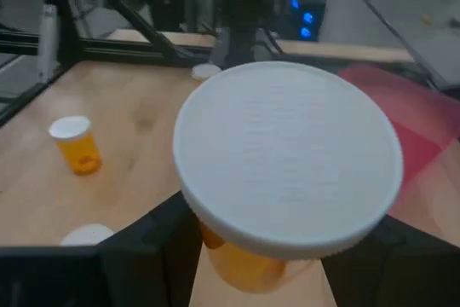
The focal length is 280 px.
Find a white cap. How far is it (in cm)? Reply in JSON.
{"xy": [289, 159], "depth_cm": 5.3}
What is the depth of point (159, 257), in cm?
5.8
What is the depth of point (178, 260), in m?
0.074
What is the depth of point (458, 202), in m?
0.348
